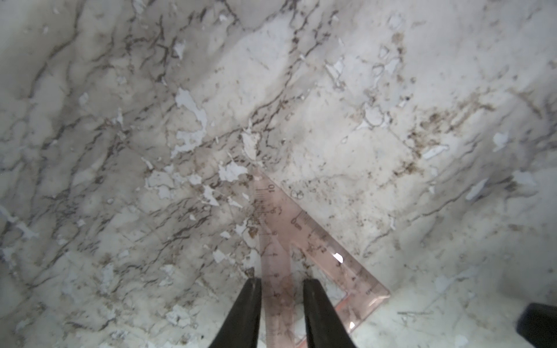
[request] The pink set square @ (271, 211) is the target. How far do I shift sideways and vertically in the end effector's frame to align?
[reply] The alignment correction needed for the pink set square @ (271, 211) in the gripper frame is 4mm left and 33mm up.
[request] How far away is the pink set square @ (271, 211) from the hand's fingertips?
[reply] Straight-line range from the fingertips to the pink set square @ (271, 211): 36mm.
